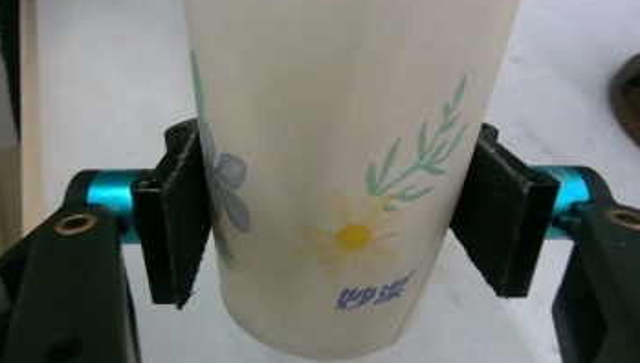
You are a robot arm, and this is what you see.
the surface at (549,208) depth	0.07 meters
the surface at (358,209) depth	0.07 meters
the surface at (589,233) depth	0.07 meters
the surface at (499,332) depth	0.17 meters
